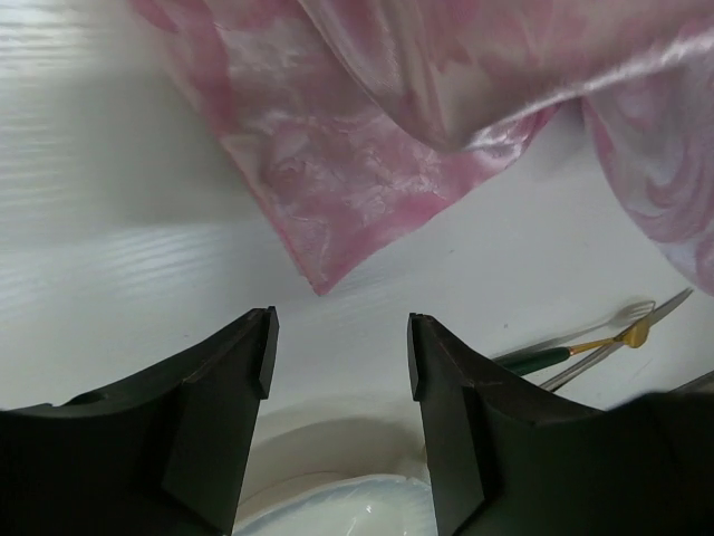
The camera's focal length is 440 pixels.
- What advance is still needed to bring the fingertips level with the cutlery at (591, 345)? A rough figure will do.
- About 8 cm.
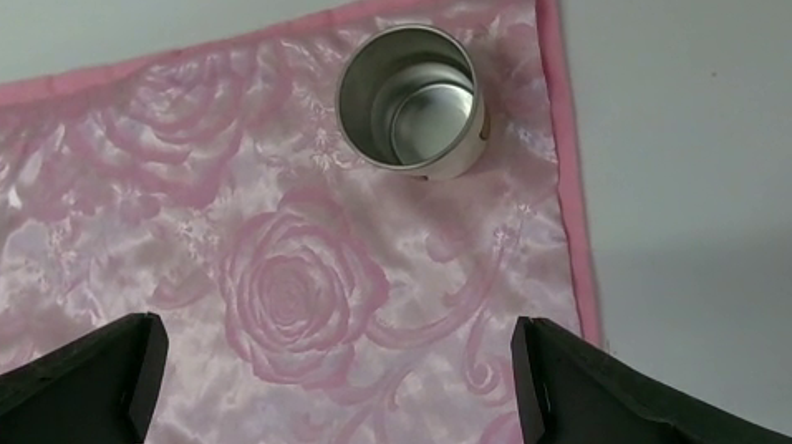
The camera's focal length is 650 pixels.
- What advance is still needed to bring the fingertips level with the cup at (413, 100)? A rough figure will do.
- About 26 cm.
